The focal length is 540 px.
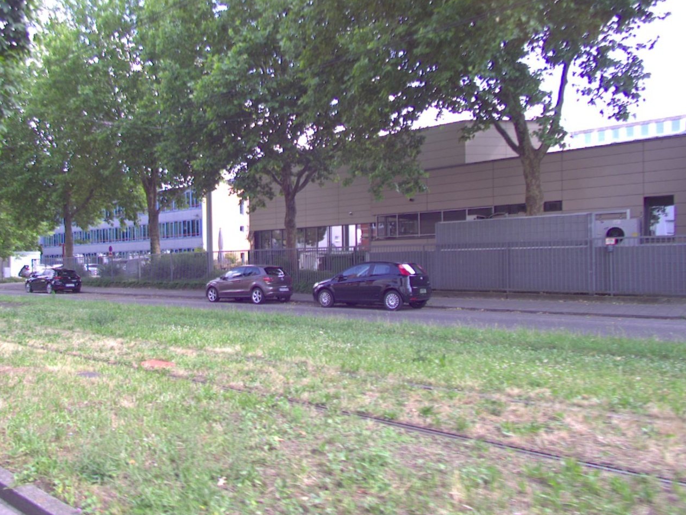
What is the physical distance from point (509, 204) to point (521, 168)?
139 centimetres

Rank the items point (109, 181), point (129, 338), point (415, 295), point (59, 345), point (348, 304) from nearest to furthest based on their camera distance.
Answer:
point (59, 345)
point (129, 338)
point (415, 295)
point (348, 304)
point (109, 181)

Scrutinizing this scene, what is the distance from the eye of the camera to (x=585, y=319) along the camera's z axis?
45.5 ft

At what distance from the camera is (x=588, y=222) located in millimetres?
18026

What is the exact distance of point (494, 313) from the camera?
1592 centimetres

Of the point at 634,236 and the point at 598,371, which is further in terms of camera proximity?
the point at 634,236

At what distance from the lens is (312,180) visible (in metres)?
28.3

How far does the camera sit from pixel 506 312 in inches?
644

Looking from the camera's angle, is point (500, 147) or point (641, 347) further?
point (500, 147)

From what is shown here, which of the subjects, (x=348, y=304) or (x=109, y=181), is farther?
(x=109, y=181)

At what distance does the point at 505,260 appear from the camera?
63.6 ft

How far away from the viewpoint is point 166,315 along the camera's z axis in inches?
561

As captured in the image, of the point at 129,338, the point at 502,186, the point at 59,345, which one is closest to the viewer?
the point at 59,345

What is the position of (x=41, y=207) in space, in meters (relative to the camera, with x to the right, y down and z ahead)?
(-23.46, -3.87, 39.44)

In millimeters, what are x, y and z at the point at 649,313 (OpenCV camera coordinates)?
(7595, 1385, 14809)

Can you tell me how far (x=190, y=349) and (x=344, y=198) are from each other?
23743 mm

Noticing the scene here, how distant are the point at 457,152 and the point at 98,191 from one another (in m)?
24.9

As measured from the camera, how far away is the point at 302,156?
24163mm

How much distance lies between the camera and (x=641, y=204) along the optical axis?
1994 centimetres

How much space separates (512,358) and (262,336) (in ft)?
13.9

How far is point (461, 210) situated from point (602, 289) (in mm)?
7106

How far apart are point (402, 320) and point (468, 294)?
252 inches

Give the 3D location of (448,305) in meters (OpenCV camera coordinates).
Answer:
(3.29, 1.50, 17.79)
